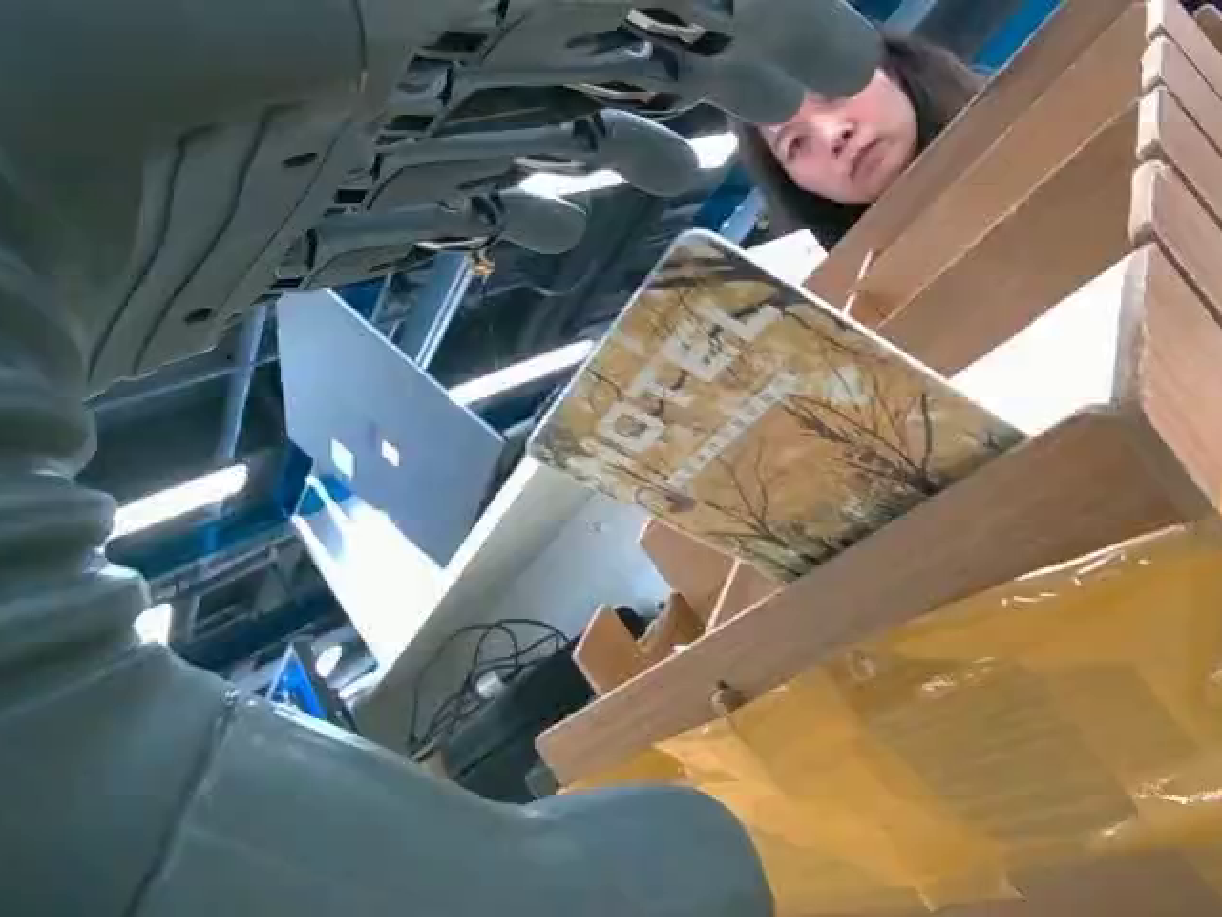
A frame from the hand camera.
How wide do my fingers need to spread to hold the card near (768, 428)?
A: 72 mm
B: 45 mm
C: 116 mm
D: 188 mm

B

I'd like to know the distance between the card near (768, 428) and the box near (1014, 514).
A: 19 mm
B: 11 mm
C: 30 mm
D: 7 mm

C

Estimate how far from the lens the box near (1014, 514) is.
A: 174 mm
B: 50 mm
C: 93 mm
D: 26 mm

C

